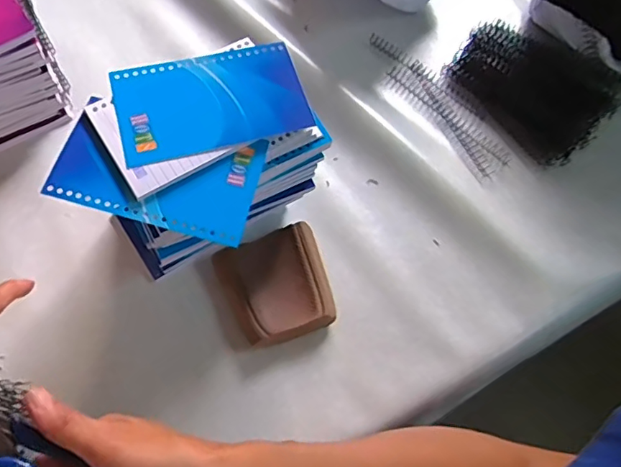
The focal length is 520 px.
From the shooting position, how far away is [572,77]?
22.11 inches

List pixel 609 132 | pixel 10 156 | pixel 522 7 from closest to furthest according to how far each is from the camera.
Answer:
pixel 10 156, pixel 609 132, pixel 522 7

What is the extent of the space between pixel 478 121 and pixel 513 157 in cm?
5.1

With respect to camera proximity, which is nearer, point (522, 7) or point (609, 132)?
point (609, 132)

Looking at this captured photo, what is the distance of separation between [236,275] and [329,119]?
192mm

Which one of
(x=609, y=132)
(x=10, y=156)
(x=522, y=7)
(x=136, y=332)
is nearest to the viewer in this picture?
(x=136, y=332)

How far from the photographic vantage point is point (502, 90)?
54.7 centimetres

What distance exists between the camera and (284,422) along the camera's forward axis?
416mm

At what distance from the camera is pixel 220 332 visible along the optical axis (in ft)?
1.434

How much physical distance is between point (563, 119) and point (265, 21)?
1.087 ft

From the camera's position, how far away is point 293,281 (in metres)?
0.442

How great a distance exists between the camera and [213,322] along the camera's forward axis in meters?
0.439

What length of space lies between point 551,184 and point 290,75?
0.301 meters

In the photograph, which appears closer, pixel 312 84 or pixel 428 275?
pixel 428 275

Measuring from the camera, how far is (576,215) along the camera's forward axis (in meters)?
0.520

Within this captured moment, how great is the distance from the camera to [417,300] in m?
0.465

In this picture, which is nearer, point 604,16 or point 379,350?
point 379,350

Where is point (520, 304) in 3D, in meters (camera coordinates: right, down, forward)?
(0.186, 0.062, 0.472)

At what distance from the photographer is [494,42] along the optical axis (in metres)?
0.557

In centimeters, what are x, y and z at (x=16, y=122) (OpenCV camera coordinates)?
(-27.1, -10.2, 46.5)

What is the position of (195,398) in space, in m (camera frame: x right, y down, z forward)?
(-0.093, 0.132, 0.422)

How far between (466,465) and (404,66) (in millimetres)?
389
